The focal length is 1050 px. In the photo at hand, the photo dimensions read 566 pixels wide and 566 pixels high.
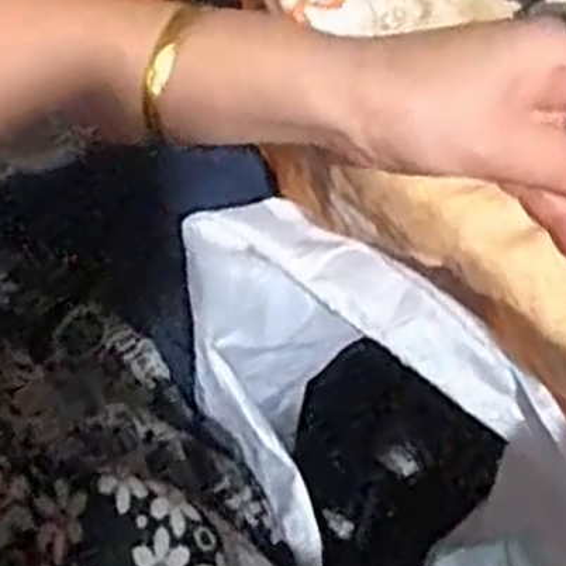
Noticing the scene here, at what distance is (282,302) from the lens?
1.972 ft

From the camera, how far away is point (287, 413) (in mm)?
918

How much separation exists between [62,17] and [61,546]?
0.621 feet

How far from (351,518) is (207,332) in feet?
1.456

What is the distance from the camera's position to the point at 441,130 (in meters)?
0.342

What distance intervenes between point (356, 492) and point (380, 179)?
0.597 meters

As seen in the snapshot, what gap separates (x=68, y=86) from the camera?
1.300 feet

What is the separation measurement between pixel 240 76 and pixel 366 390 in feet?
2.072

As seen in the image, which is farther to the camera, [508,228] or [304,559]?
[304,559]

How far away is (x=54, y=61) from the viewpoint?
390mm

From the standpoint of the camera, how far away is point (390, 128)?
347 mm

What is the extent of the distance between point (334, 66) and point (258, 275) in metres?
0.254

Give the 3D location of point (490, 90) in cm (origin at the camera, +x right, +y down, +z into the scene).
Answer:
(6.7, -6.2, 33.6)

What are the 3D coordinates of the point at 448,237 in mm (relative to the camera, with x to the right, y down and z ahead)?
(62, -17, 395)

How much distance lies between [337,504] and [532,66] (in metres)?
0.670

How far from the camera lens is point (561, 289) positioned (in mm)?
386

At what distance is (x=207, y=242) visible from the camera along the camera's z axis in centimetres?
58.1

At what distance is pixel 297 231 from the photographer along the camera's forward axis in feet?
1.894

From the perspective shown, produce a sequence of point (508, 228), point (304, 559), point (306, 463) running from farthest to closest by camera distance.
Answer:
point (306, 463) → point (304, 559) → point (508, 228)

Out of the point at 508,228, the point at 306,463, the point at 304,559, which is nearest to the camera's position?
the point at 508,228

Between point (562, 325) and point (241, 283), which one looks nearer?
point (562, 325)

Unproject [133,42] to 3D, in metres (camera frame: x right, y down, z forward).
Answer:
(-0.057, -0.091, 0.390)
